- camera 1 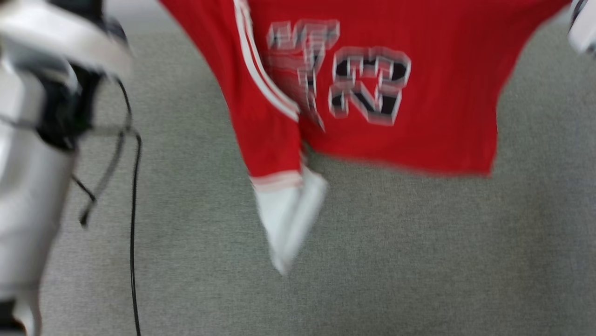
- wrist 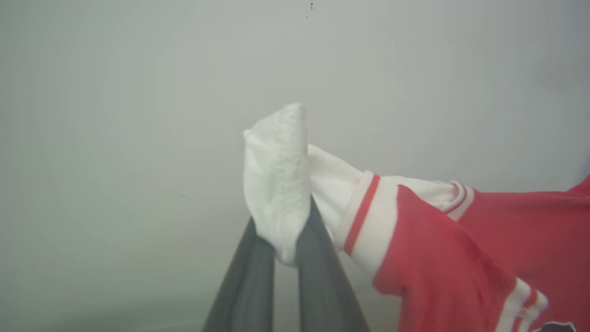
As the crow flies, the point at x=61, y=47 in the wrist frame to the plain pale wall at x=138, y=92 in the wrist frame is 4.9 inches.
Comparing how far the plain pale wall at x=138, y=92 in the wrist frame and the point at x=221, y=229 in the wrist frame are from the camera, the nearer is the plain pale wall at x=138, y=92 in the wrist frame.
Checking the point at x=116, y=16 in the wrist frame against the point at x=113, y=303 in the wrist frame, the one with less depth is the point at x=116, y=16 in the wrist frame.
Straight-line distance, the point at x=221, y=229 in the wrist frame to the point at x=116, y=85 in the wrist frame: 12.4 inches.
